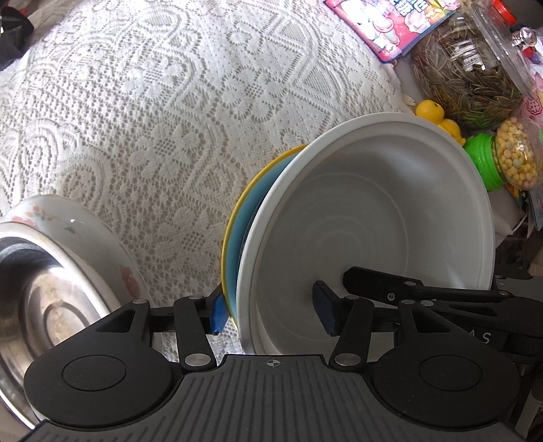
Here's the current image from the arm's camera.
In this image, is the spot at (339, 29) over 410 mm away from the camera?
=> no
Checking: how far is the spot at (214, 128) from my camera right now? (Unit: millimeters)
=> 198
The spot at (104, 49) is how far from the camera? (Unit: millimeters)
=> 175
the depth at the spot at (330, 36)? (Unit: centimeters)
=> 23.0
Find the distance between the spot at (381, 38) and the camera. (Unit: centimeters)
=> 22.7
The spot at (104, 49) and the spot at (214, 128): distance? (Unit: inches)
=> 6.6
